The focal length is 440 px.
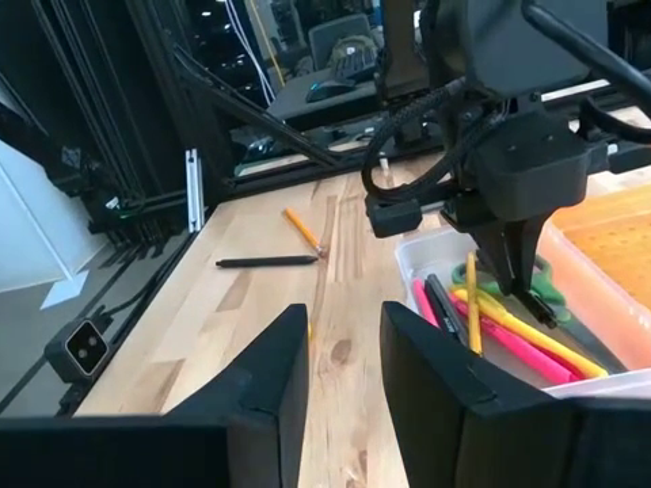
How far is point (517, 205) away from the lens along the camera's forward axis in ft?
0.785

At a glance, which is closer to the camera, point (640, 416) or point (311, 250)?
point (640, 416)

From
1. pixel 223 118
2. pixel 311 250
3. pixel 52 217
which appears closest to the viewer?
pixel 311 250

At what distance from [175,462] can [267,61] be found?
12.798 ft

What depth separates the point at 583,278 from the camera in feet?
1.110

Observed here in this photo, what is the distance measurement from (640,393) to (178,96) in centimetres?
71.7

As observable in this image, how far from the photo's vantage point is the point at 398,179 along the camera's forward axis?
2.193 feet

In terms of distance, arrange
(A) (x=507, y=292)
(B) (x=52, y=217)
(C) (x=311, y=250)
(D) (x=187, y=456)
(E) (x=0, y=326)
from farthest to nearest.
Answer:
(B) (x=52, y=217) → (E) (x=0, y=326) → (C) (x=311, y=250) → (A) (x=507, y=292) → (D) (x=187, y=456)

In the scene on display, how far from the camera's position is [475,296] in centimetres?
36.4

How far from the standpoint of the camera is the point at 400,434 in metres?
0.087

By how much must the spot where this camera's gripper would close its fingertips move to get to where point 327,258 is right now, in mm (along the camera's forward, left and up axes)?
(409, 3, 2)

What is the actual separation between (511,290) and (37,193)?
352.7 cm

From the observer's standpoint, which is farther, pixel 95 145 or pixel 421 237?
pixel 95 145

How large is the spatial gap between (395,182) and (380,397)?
40.8 cm

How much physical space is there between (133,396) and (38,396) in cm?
210.6

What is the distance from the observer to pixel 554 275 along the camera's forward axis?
37.4cm

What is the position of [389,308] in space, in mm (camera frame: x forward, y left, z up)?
(101, -14, -15)

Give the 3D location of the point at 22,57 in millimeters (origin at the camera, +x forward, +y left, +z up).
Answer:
(2805, 2034, 1250)

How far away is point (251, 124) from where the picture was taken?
2.430 feet

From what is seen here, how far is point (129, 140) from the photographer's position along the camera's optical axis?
3.053m

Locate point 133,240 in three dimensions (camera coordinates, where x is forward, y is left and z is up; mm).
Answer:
(3442, 1546, 27)

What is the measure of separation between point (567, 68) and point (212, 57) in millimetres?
3806

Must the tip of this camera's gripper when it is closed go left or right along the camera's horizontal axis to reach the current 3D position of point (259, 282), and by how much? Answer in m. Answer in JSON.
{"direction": "left", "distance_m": 0.082}

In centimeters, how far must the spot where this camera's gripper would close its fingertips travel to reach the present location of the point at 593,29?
17.5

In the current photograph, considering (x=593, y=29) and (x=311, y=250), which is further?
(x=311, y=250)

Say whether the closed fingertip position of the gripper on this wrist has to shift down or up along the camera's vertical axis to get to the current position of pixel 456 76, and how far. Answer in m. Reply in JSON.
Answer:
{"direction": "up", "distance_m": 0.114}

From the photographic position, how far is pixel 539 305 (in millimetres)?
331
